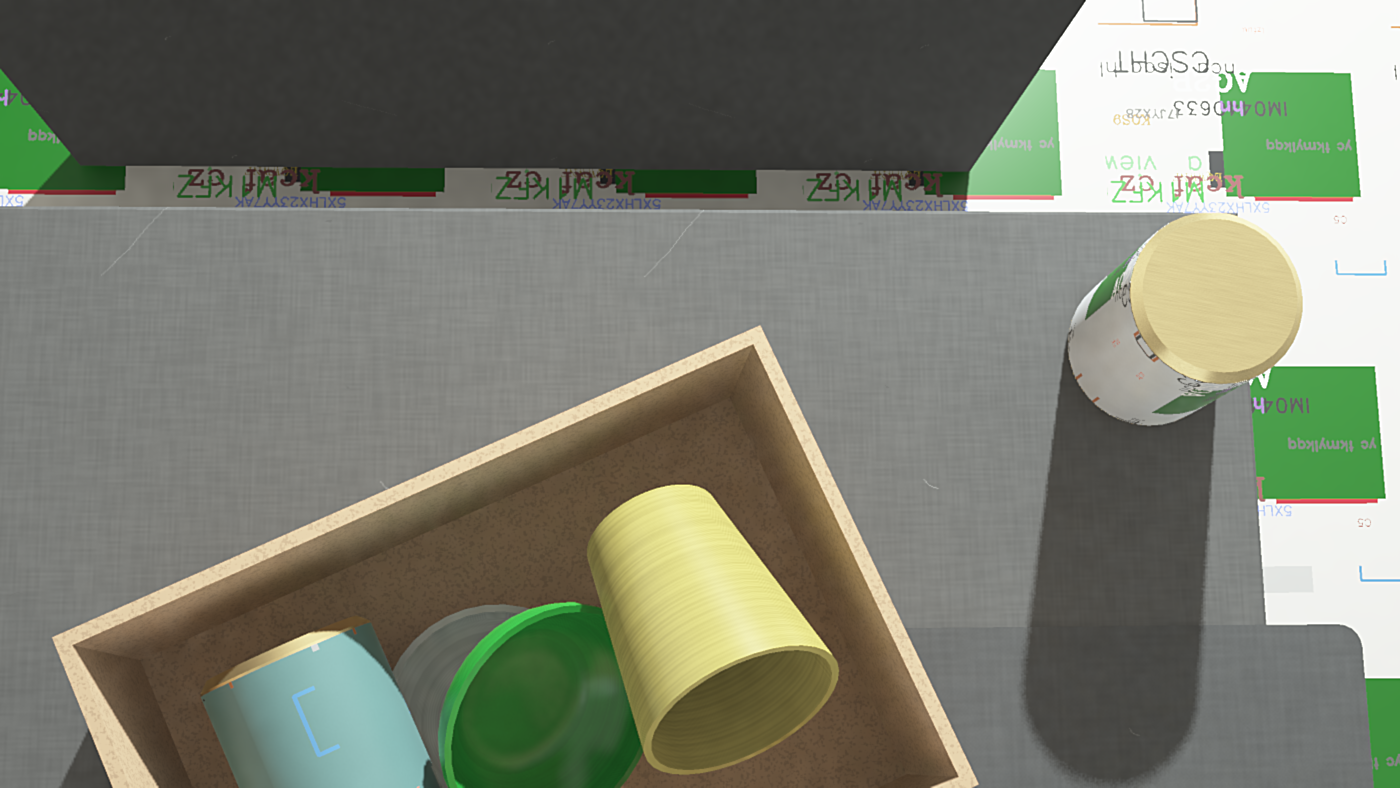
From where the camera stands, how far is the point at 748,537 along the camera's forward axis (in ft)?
2.843

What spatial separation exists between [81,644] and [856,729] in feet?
1.105

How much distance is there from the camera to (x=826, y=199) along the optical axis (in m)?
1.567

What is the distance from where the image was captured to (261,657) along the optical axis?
747 mm

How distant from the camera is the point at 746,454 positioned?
874 mm

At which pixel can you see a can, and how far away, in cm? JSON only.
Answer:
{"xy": [1186, 319], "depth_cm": 78.9}

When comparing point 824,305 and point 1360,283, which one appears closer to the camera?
point 824,305

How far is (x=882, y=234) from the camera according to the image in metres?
0.902

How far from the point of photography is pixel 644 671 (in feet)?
2.362

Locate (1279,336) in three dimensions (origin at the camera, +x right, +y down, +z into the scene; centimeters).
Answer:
(24.1, -2.4, 79.0)

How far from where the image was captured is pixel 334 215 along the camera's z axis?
34.87 inches

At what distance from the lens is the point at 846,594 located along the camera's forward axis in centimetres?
80.4

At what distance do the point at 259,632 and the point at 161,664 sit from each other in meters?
0.045

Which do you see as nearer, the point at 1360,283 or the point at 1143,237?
the point at 1143,237

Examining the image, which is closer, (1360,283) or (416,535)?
(416,535)

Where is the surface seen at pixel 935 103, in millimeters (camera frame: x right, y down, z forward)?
(175, -216, 1413)

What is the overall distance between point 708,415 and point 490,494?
0.110 meters

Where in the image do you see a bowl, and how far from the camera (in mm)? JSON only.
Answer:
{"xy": [540, 706], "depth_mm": 806}

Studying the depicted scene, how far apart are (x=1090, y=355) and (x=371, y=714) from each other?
0.356 m
